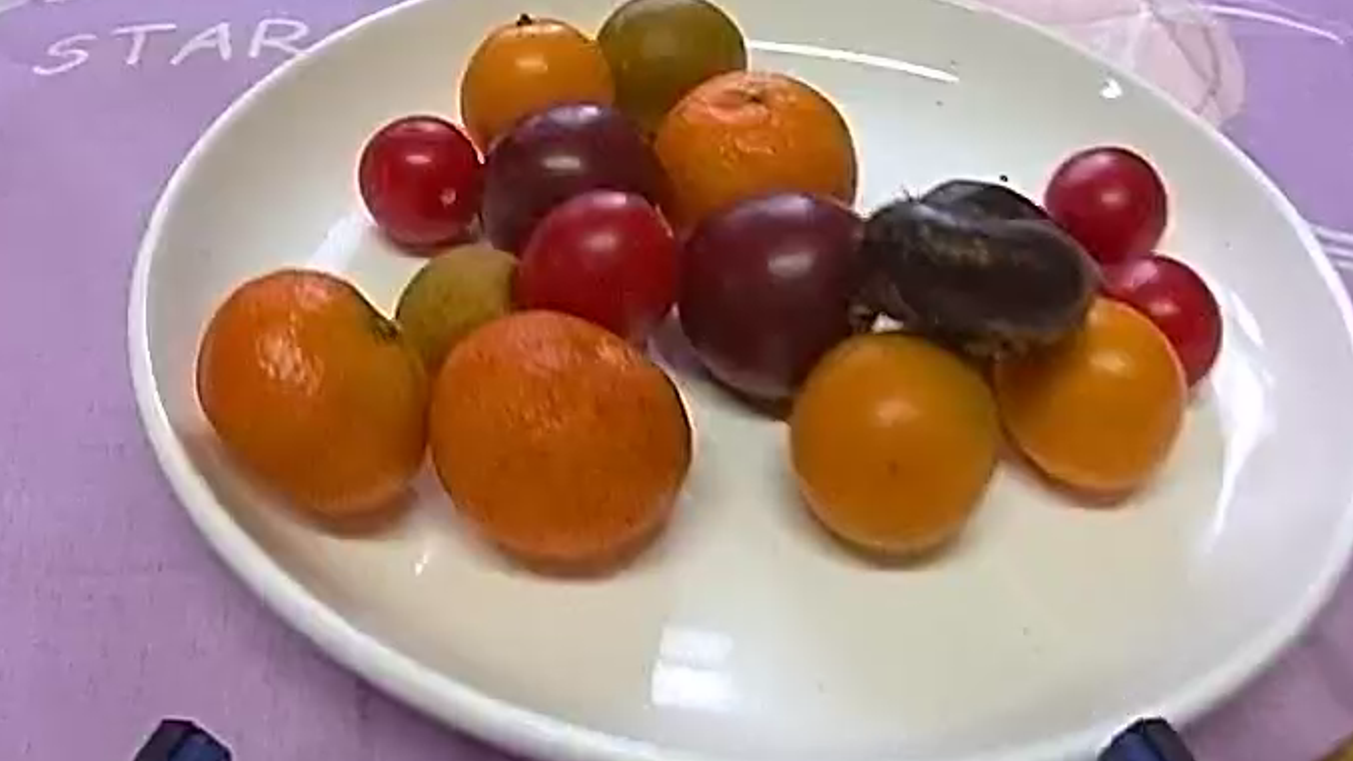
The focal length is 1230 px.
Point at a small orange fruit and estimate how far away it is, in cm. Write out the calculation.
Pixel: (306, 386)
Edge pixels: (224, 302), (409, 487)
Span in pixels = sqrt((409 - 224)^2 + (487 - 302)^2) = 262 px
True span: about 4.4 cm
Depth = focal length * true span / span in pixels = 1230 * 4.4 / 262 = 20.7 cm
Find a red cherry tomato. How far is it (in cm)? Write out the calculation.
Pixel: (606, 250)
Edge pixels: (528, 235), (679, 281)
Span in pixels = sqrt((679 - 528)^2 + (281 - 235)^2) = 158 px
True span: about 2.9 cm
Depth = focal length * true span / span in pixels = 1230 * 2.9 / 158 = 22.6 cm
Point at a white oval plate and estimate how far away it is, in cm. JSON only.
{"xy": [752, 666], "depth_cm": 20.4}
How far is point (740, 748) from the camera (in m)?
0.191
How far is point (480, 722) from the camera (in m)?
0.161
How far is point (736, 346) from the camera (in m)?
0.230
